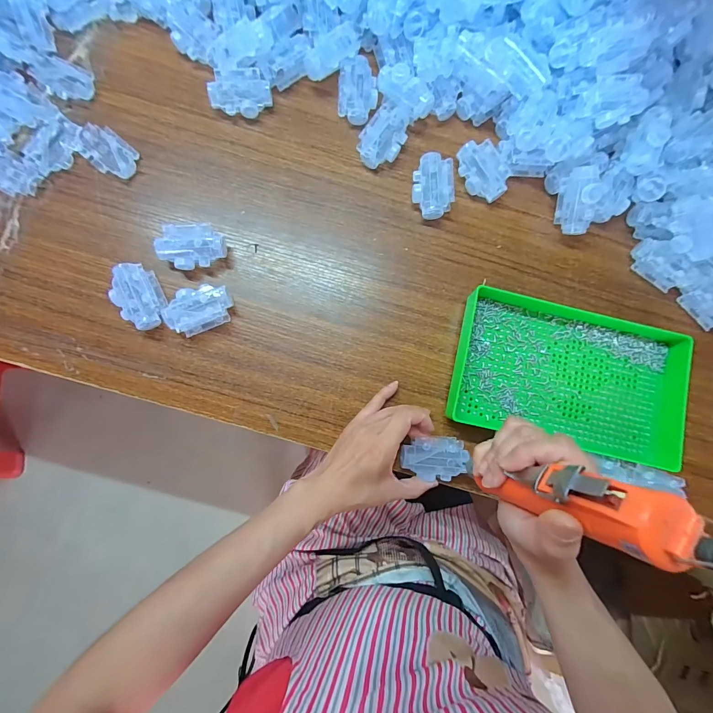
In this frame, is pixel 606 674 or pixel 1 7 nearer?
pixel 606 674

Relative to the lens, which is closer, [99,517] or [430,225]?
[430,225]

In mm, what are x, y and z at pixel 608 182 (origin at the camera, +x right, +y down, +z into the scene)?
(290, -201, 402)

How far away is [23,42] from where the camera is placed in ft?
1.280

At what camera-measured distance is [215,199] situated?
0.401m

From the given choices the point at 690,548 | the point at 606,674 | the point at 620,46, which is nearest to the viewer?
the point at 690,548

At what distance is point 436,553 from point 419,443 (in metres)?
0.189

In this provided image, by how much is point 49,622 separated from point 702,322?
161.5 centimetres

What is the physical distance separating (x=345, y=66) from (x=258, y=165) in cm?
15.1

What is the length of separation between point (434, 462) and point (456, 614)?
0.502ft

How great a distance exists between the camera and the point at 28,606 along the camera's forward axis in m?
0.975

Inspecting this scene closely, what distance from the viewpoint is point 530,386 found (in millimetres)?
386

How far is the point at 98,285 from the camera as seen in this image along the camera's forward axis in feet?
1.255

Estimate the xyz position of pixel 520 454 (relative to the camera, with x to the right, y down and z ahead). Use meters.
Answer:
(0.113, 0.068, 0.241)

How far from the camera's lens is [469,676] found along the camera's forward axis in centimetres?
26.0

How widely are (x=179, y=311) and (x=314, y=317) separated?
0.141m

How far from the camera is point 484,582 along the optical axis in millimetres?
443

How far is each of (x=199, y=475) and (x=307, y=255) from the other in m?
0.839

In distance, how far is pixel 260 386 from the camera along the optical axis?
15.09 inches

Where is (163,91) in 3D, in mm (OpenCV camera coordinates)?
(-228, -314, 412)

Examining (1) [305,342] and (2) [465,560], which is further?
(2) [465,560]

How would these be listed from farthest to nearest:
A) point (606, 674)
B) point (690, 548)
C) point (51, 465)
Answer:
point (51, 465), point (606, 674), point (690, 548)

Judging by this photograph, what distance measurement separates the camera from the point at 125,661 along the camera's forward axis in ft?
0.816
